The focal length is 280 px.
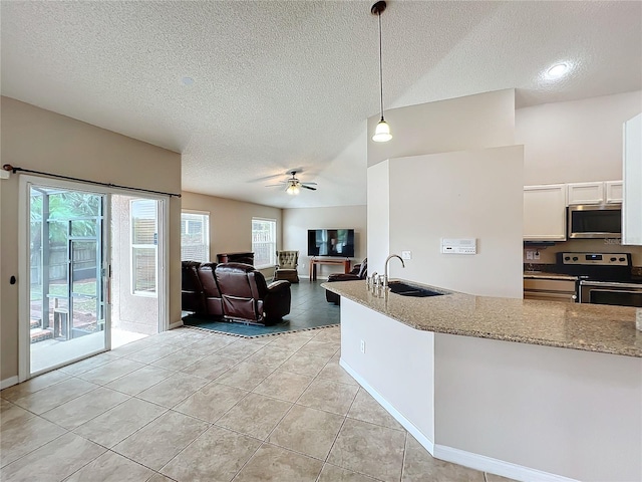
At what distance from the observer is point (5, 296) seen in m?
2.60

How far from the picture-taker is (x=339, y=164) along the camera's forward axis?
5887 mm

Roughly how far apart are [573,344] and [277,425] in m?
1.93

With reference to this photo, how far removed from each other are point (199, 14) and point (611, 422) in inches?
139

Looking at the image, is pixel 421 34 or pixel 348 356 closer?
pixel 421 34

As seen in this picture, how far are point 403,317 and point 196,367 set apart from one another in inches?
99.0

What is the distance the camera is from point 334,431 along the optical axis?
6.66ft

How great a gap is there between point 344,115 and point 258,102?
3.81ft

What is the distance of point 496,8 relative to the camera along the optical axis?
2.22m

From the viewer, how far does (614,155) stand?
10.9ft

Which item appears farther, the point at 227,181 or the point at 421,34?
the point at 227,181

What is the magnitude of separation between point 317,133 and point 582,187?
11.3 ft

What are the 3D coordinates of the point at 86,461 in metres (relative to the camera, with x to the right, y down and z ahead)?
(-1.48, 1.39, 1.76)

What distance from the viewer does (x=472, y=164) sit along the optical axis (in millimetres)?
2973

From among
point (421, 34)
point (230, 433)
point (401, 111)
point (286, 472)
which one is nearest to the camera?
point (286, 472)

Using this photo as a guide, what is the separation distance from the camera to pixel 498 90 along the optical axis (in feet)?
10.2

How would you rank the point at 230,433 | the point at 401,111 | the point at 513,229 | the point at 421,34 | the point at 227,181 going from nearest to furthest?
the point at 230,433 → the point at 421,34 → the point at 513,229 → the point at 401,111 → the point at 227,181

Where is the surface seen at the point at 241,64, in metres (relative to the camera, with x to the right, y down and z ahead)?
(-0.74, -1.63, 2.57)

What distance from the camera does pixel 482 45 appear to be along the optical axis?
2547mm

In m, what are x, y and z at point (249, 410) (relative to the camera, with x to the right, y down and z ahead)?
(-0.59, 1.39, 2.28)

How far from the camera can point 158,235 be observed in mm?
4137

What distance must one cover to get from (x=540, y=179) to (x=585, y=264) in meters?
1.21

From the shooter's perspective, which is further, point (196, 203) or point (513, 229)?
point (196, 203)
